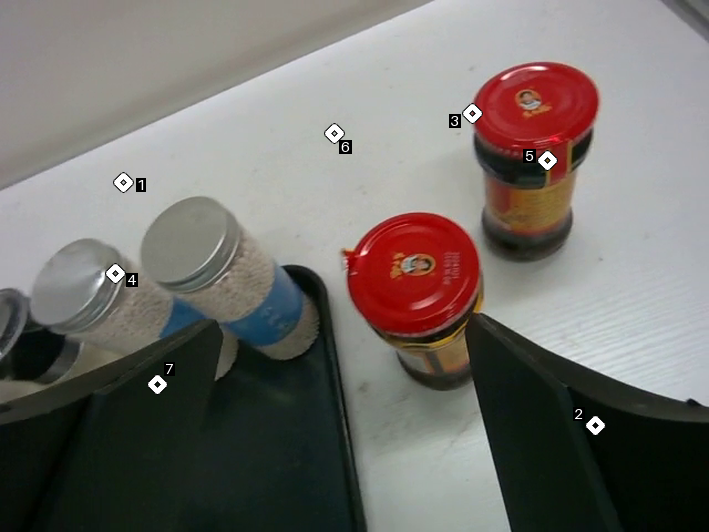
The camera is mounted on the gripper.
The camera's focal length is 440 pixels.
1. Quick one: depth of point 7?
0.103 m
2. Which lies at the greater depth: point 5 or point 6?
point 6
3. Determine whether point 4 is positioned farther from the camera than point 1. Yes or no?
no
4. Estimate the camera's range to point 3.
0.247 m
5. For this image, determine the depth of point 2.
0.068 m
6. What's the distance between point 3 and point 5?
0.050 m
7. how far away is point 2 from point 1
0.589 m
